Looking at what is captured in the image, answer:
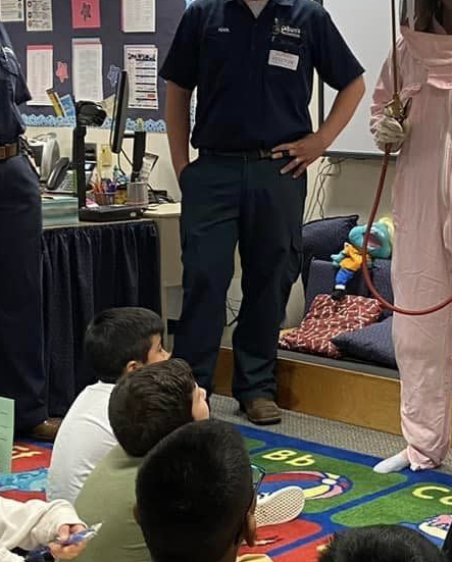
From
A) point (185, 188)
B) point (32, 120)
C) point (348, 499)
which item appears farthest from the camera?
point (32, 120)

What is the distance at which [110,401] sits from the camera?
8.03 ft

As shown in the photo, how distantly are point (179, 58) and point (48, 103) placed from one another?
7.53 ft

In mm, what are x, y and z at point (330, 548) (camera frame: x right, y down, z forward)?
(121, 310, 1448)

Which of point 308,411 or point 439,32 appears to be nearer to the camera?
point 439,32

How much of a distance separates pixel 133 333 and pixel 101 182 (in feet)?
7.21

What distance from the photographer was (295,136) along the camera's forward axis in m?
4.50

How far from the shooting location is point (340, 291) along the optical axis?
5.15 m

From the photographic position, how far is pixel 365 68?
5.21 meters

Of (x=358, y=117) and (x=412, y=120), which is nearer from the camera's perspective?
(x=412, y=120)

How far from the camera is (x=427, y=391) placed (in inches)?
154

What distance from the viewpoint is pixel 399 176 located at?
3.89m

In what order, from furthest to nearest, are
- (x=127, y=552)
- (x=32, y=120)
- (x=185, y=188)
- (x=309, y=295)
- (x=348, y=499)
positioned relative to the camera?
(x=32, y=120)
(x=309, y=295)
(x=185, y=188)
(x=348, y=499)
(x=127, y=552)

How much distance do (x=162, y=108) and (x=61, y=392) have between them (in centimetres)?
192

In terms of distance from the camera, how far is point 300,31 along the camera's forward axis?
14.7 ft

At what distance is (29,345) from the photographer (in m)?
4.30

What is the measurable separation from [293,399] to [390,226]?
84 centimetres

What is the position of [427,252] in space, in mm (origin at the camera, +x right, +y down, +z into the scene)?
(606, -85, 3817)

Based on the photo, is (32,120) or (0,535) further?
(32,120)

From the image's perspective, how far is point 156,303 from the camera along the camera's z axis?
16.3 feet

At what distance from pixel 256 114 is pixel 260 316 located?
74 centimetres

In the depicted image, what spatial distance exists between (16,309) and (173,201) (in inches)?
68.9

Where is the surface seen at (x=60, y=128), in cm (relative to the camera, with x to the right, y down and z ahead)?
(-86, -80, 668)
